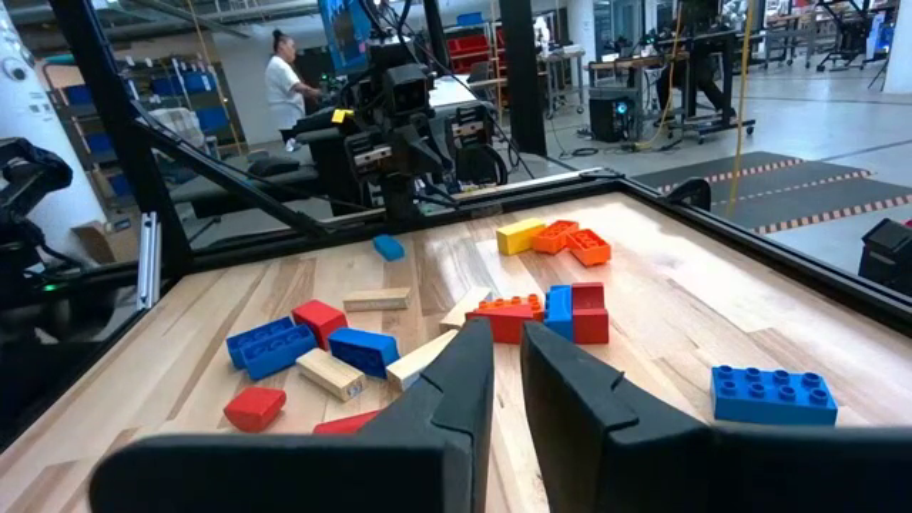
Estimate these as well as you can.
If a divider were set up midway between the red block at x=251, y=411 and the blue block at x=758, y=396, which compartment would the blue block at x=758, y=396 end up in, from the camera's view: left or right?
right

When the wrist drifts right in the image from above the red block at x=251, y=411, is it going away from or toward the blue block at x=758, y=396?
toward

